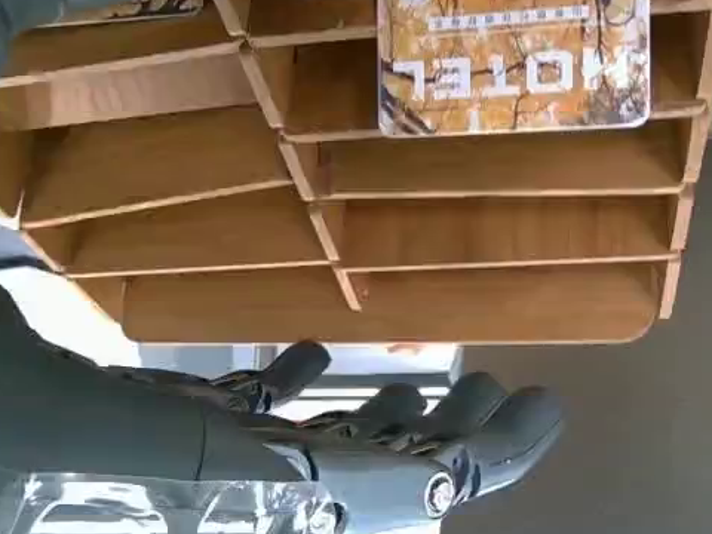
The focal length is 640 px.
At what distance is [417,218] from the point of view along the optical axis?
195 mm

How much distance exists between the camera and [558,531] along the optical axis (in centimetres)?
24.5

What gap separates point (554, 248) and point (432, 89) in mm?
71

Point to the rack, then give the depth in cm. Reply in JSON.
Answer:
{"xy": [370, 252], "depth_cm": 19.6}

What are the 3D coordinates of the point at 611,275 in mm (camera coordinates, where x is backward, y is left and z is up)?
(-197, -81, -3)

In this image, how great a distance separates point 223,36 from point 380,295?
0.344 ft

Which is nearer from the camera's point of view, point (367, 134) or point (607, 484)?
point (367, 134)

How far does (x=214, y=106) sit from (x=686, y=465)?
21.7 cm

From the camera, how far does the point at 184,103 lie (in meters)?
0.19

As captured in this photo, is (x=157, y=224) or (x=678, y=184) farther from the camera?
(x=157, y=224)

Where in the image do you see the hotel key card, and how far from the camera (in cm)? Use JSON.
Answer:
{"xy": [513, 15], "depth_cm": 12.6}

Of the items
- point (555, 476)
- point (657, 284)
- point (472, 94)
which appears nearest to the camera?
point (472, 94)

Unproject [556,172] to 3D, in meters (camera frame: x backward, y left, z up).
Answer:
(-0.162, -0.052, 0.024)

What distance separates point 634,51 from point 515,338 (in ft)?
0.35

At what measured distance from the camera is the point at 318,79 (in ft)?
0.54

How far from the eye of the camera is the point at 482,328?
208mm

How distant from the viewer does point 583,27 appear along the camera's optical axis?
121 mm

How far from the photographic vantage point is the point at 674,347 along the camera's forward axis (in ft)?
0.89

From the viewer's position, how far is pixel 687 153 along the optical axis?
145mm
